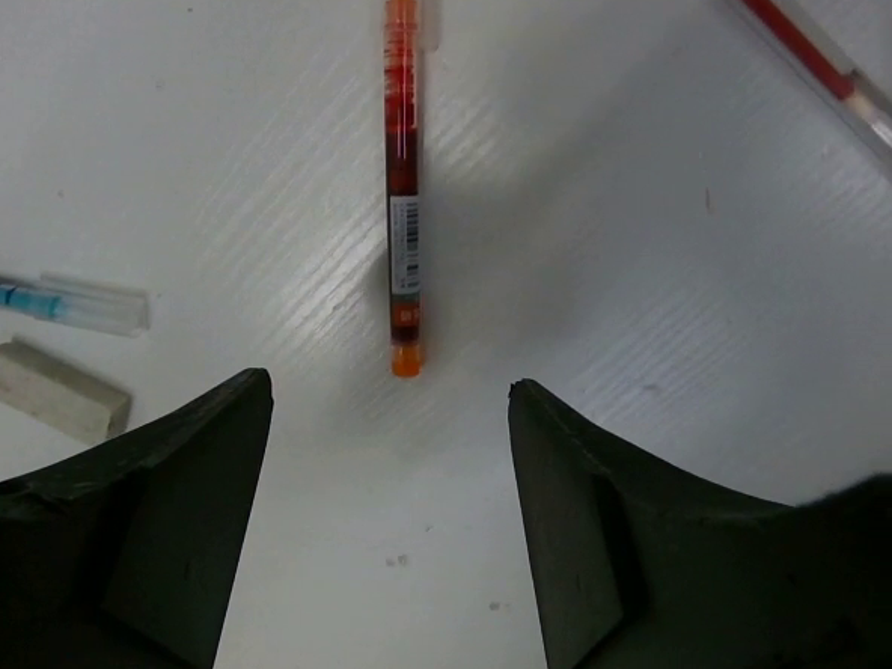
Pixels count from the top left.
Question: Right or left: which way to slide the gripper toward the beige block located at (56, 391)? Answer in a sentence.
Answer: In this image, the beige block located at (56, 391) sits on the gripper's left.

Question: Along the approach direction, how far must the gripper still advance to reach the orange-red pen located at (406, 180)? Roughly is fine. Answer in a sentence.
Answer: Along the tool axis, the orange-red pen located at (406, 180) sits beyond the tool tip by 0.06m.

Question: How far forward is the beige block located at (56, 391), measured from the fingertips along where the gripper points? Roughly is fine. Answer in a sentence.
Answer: Along the gripper's pointing direction, the beige block located at (56, 391) lies ahead of the fingertips by 0.04m.

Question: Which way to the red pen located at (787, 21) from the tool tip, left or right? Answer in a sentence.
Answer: The side of the gripper that the red pen located at (787, 21) is on is the right.

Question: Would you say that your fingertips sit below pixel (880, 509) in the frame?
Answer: No.

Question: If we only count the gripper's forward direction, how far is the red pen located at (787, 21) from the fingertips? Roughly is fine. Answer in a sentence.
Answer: Moving straight along its axis, the tool tip reaches the level of the red pen located at (787, 21) after 0.07m.

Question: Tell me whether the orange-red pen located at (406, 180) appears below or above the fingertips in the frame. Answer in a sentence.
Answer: In the frame, the orange-red pen located at (406, 180) is above the fingertips.

